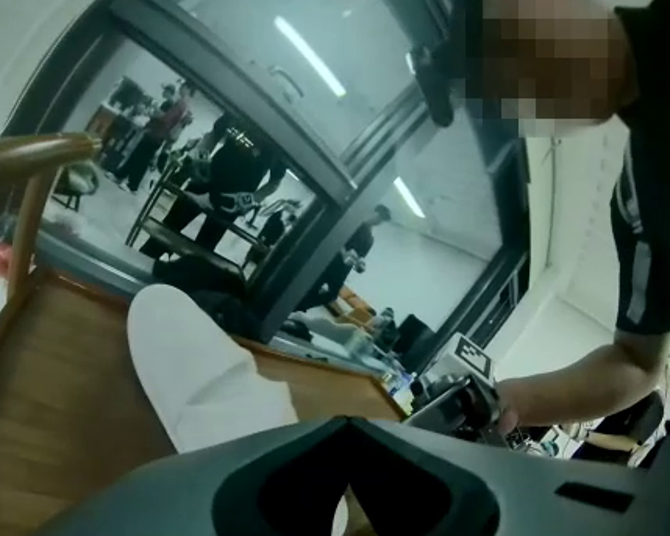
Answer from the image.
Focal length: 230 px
[request] distance between point (270, 302) and point (536, 308)? Give it in millimeters. A rough figure will do. Answer in JSON.
[reply] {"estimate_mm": 3011}
[request] Which is further into the scene, point (281, 202) or point (444, 397)? Answer in JSON.
[reply] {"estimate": "point (281, 202)"}
[request] Could you estimate how far point (530, 235) is from the camera? Give it in millimeters. A rough figure will do. Answer in JSON.
[reply] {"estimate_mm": 1652}
[request] How far is it from point (530, 235) over to point (281, 202)? Give it in millimeters. A rough figure will do. Answer in JSON.
[reply] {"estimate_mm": 1987}
[request] Estimate the distance from the camera to point (270, 302). Give it in millimeters. A rough figure will do. Answer in JSON.
[reply] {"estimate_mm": 790}
[request] whether point (536, 308) is farther from the viewer than point (250, 316)
Answer in JSON.
[reply] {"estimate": true}
[request] Report the point-to-point distance between point (444, 397) and point (250, 316). Give it in millimeters. A rough figure will do. Answer in JSON.
[reply] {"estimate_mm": 616}
